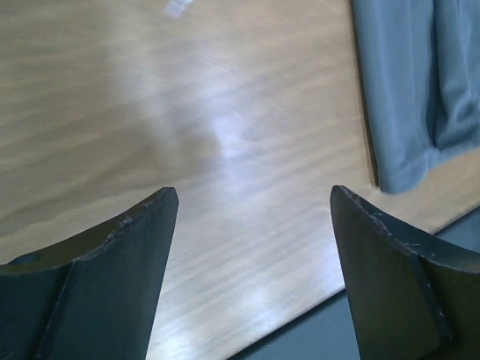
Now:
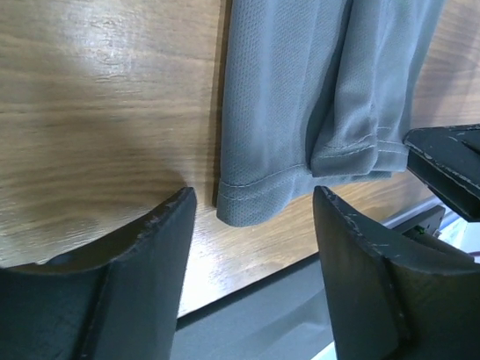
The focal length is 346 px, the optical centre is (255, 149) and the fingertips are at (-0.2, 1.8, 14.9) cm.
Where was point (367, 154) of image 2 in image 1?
[478, 127]
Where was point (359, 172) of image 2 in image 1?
[475, 140]
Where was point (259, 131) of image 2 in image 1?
[394, 132]
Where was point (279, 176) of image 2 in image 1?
[415, 156]
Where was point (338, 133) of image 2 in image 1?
[451, 118]
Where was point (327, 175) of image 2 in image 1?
[451, 147]
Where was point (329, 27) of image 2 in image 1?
[423, 51]
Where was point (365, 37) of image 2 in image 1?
[452, 48]
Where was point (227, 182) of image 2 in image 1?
[382, 167]
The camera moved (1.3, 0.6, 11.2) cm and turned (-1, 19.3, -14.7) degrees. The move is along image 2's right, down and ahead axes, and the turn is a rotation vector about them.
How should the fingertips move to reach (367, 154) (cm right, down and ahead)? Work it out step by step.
Same point in image 1: (478, 127)
Lens distortion: small, but there's too little parallax to triangulate reliably
Estimated depth ≈ 18.9 cm
Right of the camera = (x - centre x) * depth / focal length = (367 - 255) * 18.9 / 346 = 6.1 cm
Down from the camera = (y - centre y) * depth / focal length = (154 - 149) * 18.9 / 346 = 0.3 cm
Offset = (right, down, depth) - fingertips = (6.1, 0.3, 18.9) - (-0.2, 1.8, 14.9) = (6.3, -1.5, 4.0) cm
Is that point where the fingertips would close? no
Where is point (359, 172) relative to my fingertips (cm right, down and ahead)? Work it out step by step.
Same point in image 1: (475, 140)
Lens distortion: small, but there's too little parallax to triangulate reliably
Estimated depth ≈ 18.9 cm
Right of the camera = (x - centre x) * depth / focal length = (359 - 255) * 18.9 / 346 = 5.7 cm
Down from the camera = (y - centre y) * depth / focal length = (172 - 149) * 18.9 / 346 = 1.3 cm
Offset = (right, down, depth) - fingertips = (5.7, 1.3, 18.9) - (-0.2, 1.8, 14.9) = (5.9, -0.5, 4.0) cm
Is that point where the fingertips would close? no
